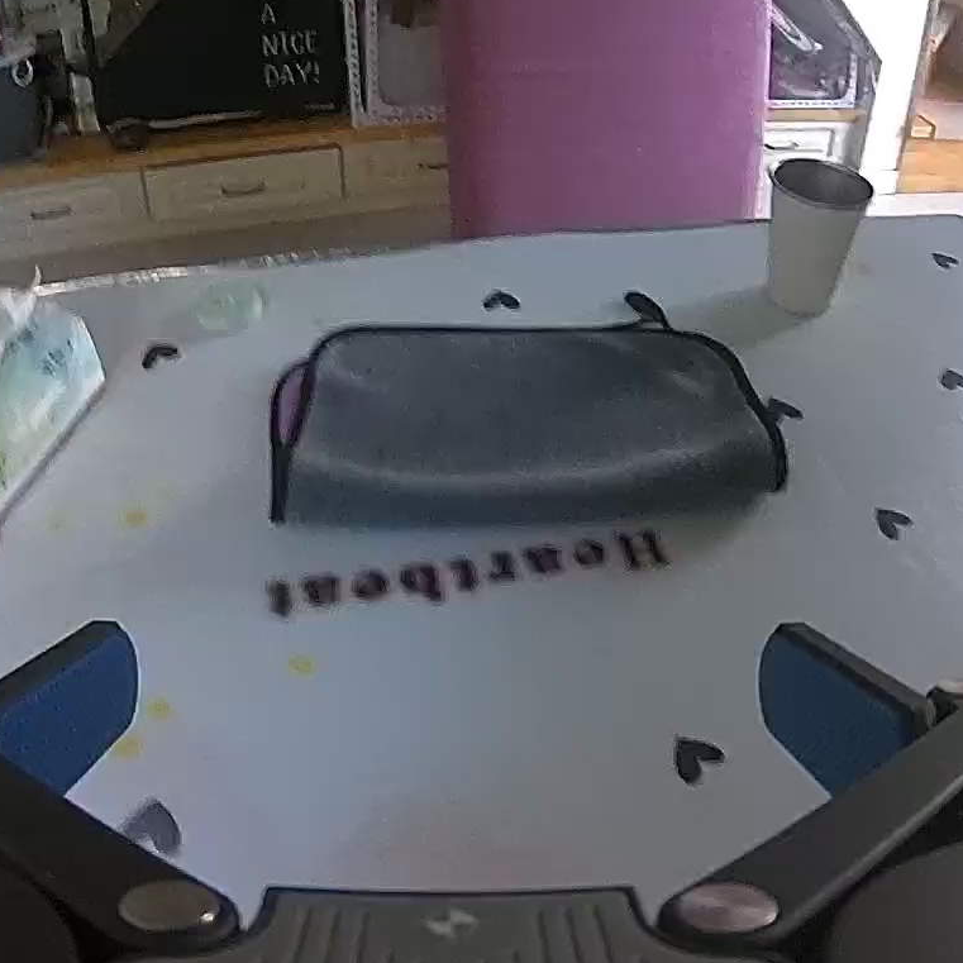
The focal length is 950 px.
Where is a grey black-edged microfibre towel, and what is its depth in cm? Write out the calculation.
Position in the image: (521, 425)
Opposite edges: (271, 432), (775, 419)
Apparent size = sqrt((775 - 271)^2 + (432 - 419)^2) = 504 px
Real size: about 31.5 cm
Depth = focal length * real size / apparent size = 950 * 31.5 / 504 = 59.4 cm
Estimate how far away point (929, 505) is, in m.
0.55
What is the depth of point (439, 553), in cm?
52.5
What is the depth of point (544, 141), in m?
2.01
